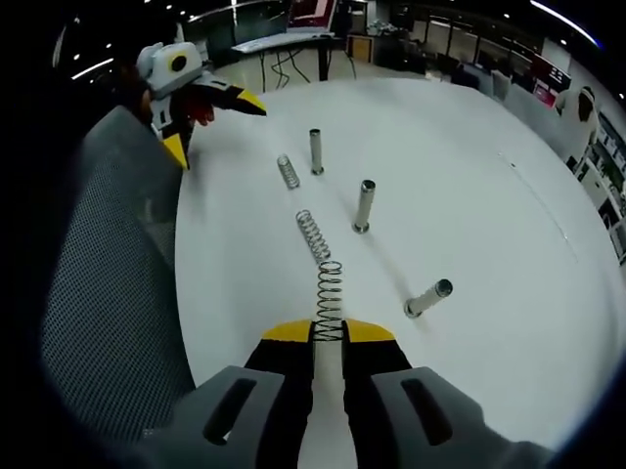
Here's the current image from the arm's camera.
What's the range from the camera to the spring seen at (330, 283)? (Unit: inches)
6.8
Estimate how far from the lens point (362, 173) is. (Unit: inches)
9.8
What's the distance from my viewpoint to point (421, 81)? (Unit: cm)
54.3
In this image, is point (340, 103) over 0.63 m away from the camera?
No
